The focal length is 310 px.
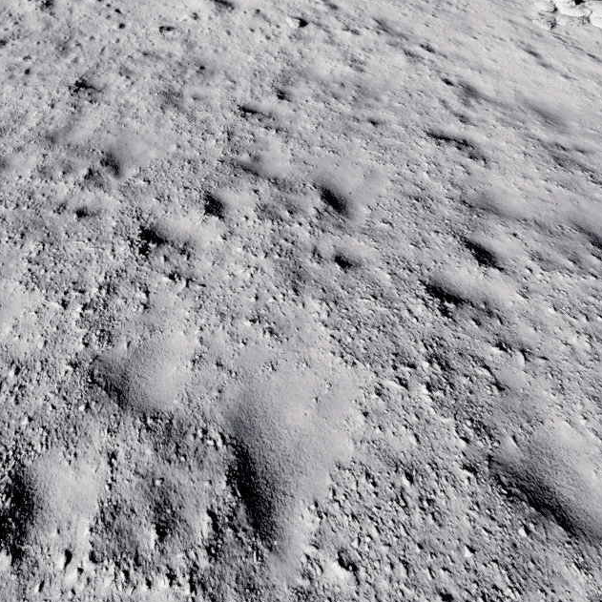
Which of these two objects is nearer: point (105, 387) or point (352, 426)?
point (352, 426)

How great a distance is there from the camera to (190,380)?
322 centimetres

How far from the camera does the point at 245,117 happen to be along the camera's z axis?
665cm

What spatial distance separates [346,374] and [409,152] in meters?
4.85

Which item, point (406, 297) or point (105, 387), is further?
point (406, 297)

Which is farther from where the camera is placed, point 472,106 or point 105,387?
point 472,106

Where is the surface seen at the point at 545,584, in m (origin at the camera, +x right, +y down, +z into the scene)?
(1.86, 2.16, 2.30)

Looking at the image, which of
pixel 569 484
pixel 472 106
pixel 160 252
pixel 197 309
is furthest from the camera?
pixel 472 106

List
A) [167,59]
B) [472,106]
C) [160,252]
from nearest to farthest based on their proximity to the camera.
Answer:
[160,252]
[472,106]
[167,59]

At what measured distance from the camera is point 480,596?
226 cm

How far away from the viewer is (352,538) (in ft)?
8.05

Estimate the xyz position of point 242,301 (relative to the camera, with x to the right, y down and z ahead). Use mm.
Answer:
(-727, 4, 3824)

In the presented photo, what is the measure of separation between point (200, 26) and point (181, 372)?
11.1 meters

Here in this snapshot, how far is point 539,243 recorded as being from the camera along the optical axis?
14.8 feet

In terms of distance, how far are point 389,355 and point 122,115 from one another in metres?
7.40

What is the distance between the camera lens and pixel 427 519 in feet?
8.30

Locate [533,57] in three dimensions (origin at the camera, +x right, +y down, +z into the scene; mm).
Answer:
(6490, -6772, 8513)

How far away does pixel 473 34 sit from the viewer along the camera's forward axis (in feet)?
30.3

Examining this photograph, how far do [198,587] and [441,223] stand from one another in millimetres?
5115

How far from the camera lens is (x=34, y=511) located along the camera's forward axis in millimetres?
2556

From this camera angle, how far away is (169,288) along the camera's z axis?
3935 mm

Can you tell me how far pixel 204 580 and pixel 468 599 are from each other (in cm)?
198

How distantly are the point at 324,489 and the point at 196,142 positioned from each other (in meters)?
6.31
